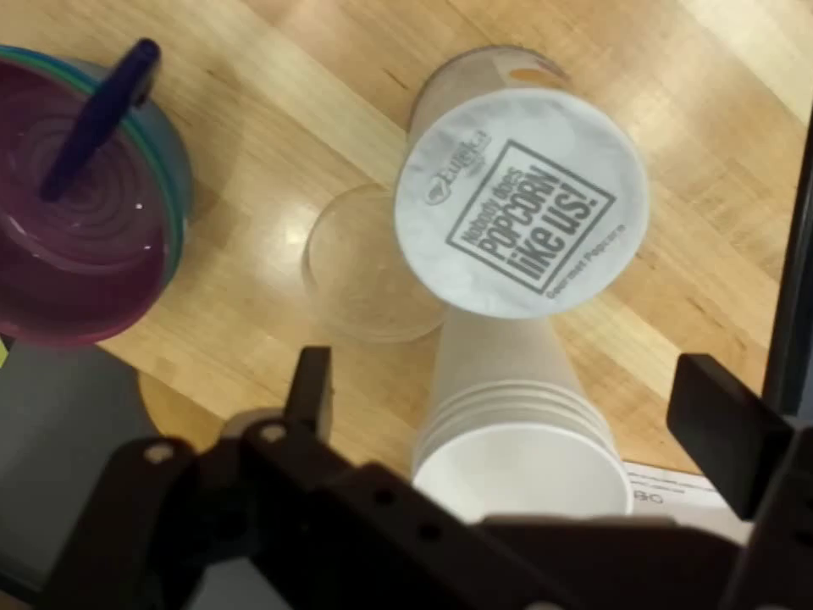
[INFO] the upright cylindrical can distance from lens: 189 millimeters
[INFO] the stacked cups distance from lens: 217 millimeters
[INFO] the dark blue-purple handle distance from lens: 195 millimeters
[INFO] the upright cylindrical can width across: 75 millimeters
